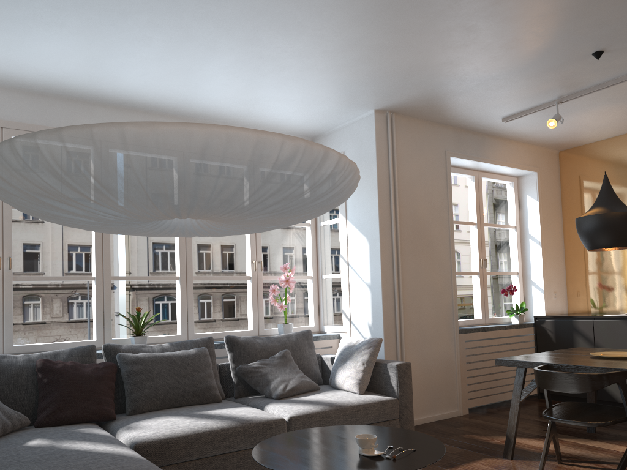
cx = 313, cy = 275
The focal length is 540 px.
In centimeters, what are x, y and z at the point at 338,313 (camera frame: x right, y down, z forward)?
(242, 355, 5151)

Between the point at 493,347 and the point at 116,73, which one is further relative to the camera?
the point at 493,347

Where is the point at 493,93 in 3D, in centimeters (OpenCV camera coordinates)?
(149, -150, 448)

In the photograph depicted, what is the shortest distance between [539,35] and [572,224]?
3.26 meters

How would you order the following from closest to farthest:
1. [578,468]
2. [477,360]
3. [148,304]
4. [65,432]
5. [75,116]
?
[65,432]
[578,468]
[75,116]
[477,360]
[148,304]

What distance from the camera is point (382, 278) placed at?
468 centimetres

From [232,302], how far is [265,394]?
50.3 meters

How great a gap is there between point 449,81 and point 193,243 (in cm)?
5136

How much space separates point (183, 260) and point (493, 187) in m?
50.7

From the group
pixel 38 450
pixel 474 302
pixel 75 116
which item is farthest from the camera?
pixel 474 302

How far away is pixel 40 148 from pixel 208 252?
53260mm

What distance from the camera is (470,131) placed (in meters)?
5.45

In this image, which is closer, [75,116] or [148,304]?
[75,116]

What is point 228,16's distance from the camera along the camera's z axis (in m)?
3.14

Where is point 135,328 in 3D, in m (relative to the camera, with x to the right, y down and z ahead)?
(-1.39, 0.41, 4.21)

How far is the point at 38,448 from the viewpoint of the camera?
8.82 feet

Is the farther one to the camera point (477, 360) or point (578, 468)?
point (477, 360)

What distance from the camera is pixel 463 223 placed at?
18.7 feet

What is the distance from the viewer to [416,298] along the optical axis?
16.1 feet

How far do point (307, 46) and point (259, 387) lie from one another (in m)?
2.38

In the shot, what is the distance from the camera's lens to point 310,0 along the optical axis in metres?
3.00

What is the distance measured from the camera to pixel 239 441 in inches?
126

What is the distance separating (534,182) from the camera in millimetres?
6097
